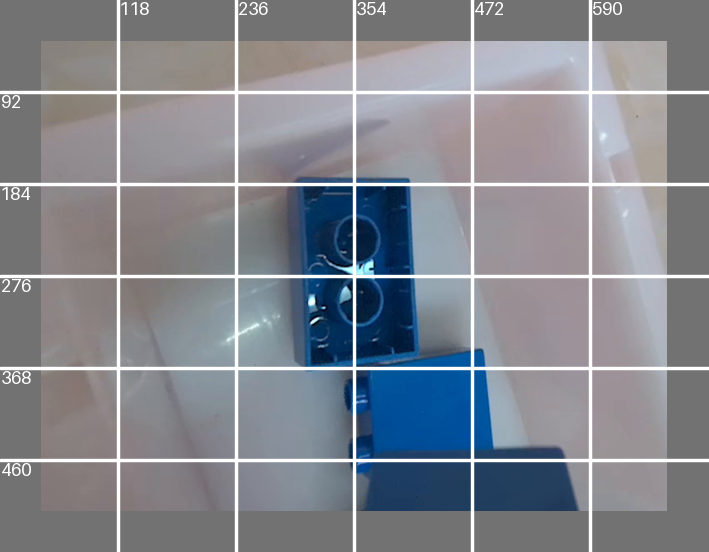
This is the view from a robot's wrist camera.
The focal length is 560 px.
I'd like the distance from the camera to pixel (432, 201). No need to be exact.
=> approx. 188 mm
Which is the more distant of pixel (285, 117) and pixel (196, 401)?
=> pixel (196, 401)
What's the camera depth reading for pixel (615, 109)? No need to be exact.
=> approx. 116 mm
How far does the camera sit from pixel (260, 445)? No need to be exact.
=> approx. 175 mm
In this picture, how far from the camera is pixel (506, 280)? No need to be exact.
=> approx. 174 mm
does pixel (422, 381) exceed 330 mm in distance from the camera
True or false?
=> false
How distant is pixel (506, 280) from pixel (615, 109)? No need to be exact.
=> approx. 69 mm
